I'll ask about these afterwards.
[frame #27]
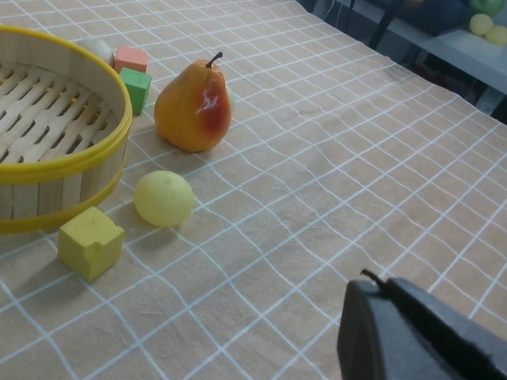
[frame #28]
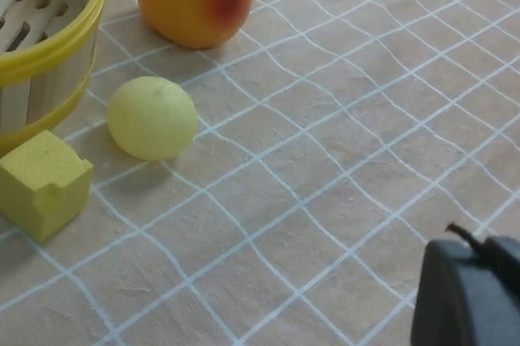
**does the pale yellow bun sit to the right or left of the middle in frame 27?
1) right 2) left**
2

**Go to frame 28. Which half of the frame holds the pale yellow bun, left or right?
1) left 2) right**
1

